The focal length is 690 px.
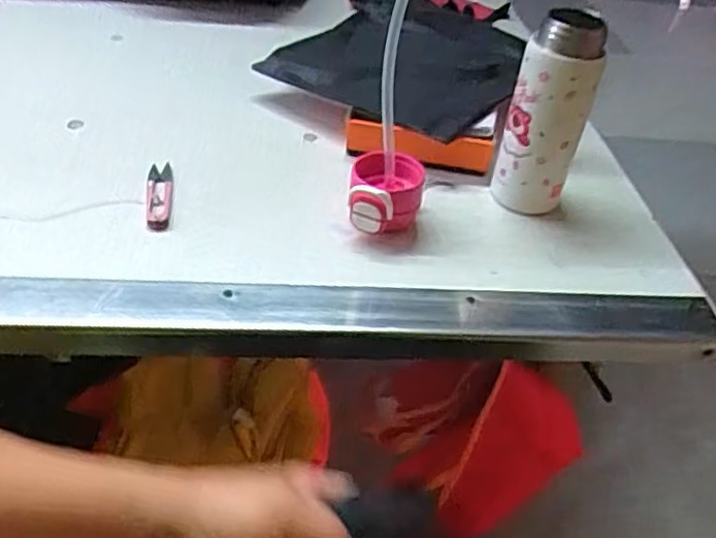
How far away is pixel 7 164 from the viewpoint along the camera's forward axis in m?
0.955

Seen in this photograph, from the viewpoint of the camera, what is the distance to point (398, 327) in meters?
0.546

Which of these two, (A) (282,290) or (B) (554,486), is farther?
(B) (554,486)

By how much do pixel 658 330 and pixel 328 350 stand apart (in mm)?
278

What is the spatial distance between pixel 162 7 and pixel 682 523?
52.92 inches

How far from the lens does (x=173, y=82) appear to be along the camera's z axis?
853mm

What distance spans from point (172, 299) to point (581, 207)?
41.6cm

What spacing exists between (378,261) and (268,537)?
11.66 inches

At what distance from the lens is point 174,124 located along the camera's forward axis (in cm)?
83.3

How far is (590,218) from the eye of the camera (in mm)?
696

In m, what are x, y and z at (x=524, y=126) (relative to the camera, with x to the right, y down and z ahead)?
(0.154, -0.131, 0.632)

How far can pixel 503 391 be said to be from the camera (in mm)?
709

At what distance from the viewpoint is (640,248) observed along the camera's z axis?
0.658 m

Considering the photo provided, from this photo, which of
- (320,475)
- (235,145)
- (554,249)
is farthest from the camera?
(235,145)

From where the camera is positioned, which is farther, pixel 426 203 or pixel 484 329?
pixel 426 203

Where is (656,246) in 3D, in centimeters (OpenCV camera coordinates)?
(29.1, -2.2, 66.8)

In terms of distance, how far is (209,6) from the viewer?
958 mm

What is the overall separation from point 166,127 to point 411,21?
327 millimetres

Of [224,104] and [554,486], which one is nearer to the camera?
[224,104]

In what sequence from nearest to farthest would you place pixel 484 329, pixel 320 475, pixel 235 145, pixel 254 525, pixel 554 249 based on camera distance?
pixel 254 525, pixel 320 475, pixel 484 329, pixel 554 249, pixel 235 145

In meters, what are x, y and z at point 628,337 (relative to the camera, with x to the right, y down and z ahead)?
(0.225, 0.057, 0.572)

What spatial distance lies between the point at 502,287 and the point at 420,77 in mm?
304

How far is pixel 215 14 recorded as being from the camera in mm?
951
